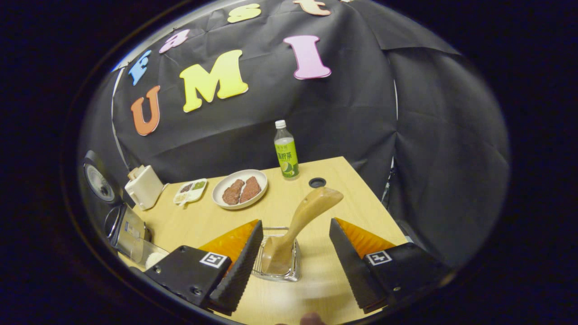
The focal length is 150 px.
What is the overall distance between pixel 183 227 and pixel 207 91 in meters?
0.651

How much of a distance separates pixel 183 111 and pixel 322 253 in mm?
835

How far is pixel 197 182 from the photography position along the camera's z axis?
21.38 inches

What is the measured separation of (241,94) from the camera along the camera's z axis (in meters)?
0.538

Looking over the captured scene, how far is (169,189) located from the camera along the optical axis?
1.772ft

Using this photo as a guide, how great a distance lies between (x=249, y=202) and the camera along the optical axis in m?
0.387

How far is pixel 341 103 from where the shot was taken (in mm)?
576

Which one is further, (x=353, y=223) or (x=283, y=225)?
(x=283, y=225)

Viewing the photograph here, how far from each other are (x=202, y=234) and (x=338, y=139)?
0.693 meters

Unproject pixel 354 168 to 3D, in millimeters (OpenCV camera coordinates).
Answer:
(348, 20, 735)

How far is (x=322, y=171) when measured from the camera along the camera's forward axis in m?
0.490

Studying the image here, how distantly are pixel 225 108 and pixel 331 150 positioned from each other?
55.2 centimetres

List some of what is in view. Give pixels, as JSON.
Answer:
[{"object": "chopstick holder", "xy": [292, 277]}]

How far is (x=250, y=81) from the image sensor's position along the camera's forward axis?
51.8 centimetres

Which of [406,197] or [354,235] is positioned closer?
[354,235]

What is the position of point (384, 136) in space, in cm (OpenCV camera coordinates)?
(50.1, -17.5, 64.3)

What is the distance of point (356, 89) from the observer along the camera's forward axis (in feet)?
1.770

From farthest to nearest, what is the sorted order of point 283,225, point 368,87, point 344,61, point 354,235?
point 368,87, point 344,61, point 283,225, point 354,235
